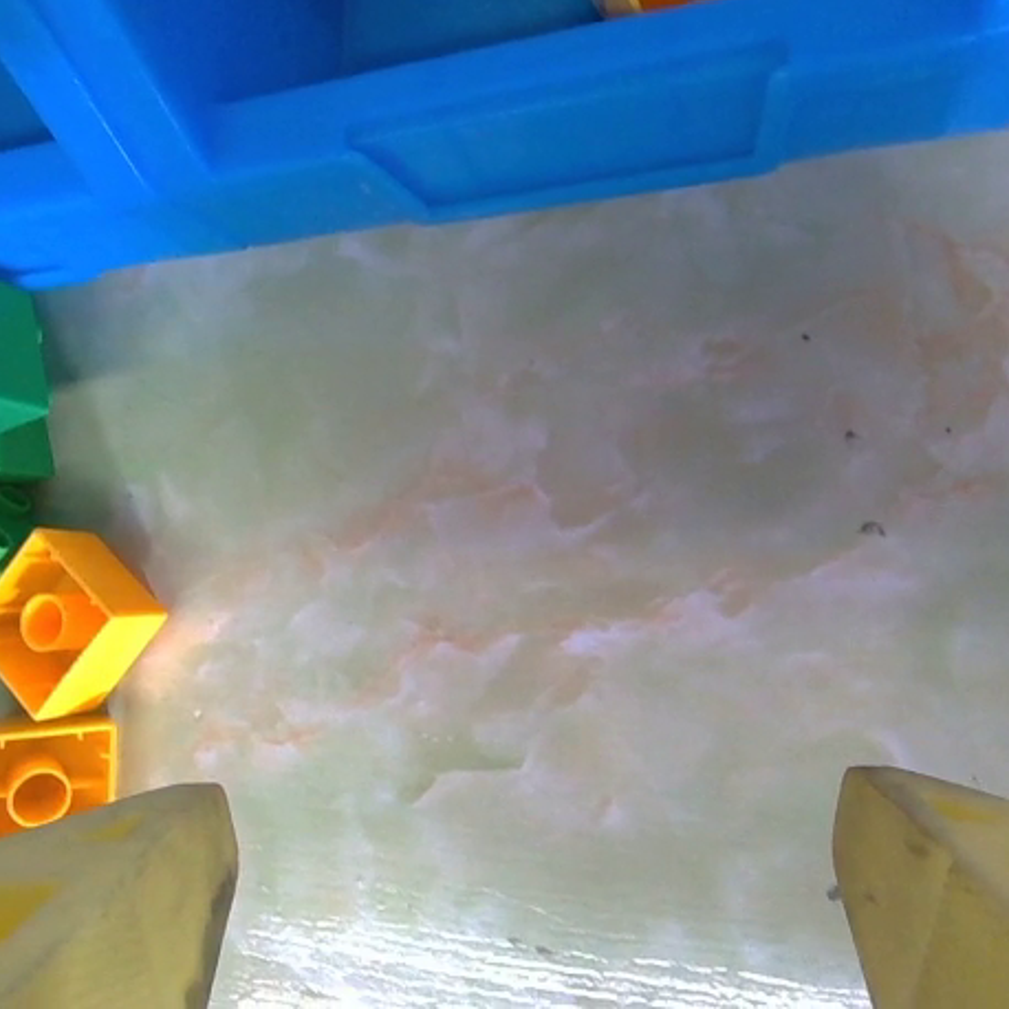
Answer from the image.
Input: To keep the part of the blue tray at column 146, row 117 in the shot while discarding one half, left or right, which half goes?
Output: right
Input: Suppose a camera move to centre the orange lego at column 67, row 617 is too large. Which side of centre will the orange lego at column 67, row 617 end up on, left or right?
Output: right
